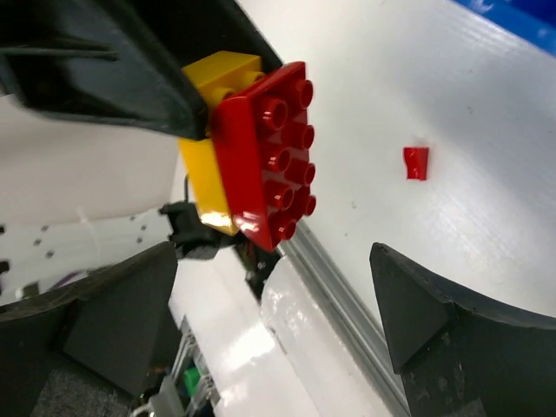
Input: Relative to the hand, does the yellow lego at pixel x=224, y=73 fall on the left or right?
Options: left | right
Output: left
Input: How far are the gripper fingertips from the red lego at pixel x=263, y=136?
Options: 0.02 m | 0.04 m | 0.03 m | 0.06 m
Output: 0.06 m
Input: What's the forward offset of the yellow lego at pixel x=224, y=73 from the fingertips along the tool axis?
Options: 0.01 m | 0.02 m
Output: 0.02 m
